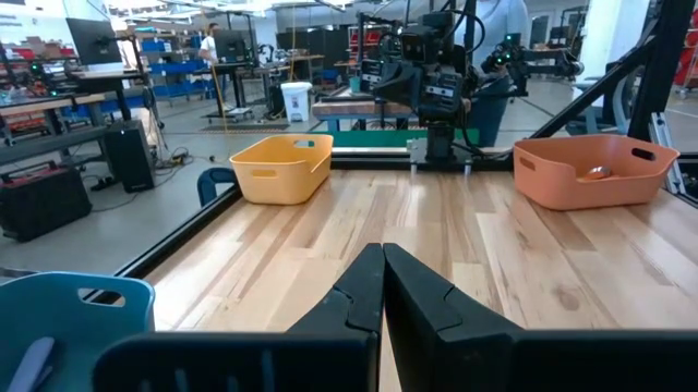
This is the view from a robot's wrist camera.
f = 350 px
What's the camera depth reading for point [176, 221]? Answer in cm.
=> 257.8 cm.
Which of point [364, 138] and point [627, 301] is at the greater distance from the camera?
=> Point [364, 138].
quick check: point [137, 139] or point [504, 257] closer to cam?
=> Point [504, 257].
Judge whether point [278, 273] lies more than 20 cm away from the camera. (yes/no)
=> Yes.
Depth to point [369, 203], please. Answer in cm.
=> 59.9 cm.
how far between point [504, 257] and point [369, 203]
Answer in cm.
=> 24.1 cm.
